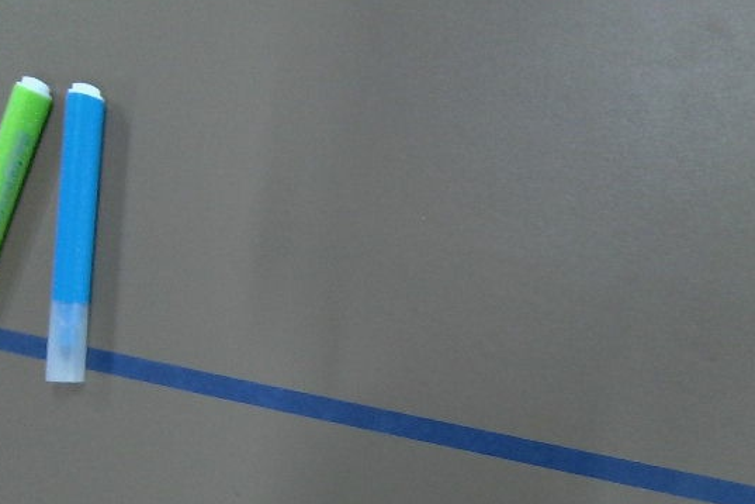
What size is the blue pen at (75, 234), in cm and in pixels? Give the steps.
Actual size ~ 13.3 cm
Endpoints: (64, 380), (87, 84)
Apparent size = sqrt((87 - 64)**2 + (380 - 84)**2) = 297 px
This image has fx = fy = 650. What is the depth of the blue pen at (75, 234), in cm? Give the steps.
Depth = focal length * actual size / apparent size = 650 * 13.3 / 297 = 29.1 cm
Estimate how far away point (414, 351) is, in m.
0.28
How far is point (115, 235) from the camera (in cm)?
29.5
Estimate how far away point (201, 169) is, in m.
0.29
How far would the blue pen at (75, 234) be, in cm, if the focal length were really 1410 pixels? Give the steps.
Depth = focal length * actual size / apparent size = 1410 * 13.3 / 297 = 63.1 cm
